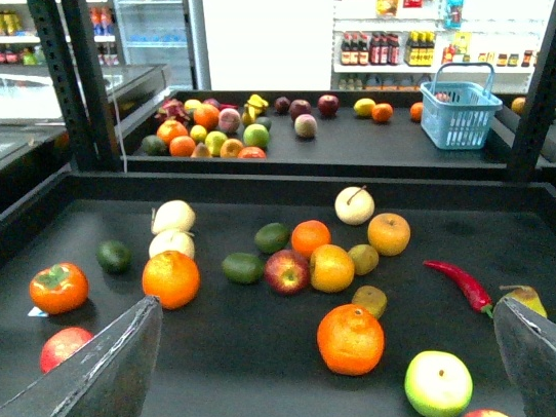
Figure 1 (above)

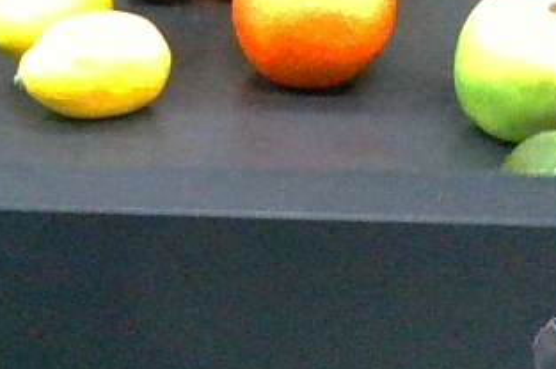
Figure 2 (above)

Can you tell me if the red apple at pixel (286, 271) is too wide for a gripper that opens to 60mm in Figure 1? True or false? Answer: true
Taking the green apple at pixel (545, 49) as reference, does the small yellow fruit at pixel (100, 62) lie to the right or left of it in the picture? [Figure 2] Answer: left
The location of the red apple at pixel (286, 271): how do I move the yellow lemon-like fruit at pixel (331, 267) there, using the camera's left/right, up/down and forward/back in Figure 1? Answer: 79mm to the left / 7mm down / 5mm back
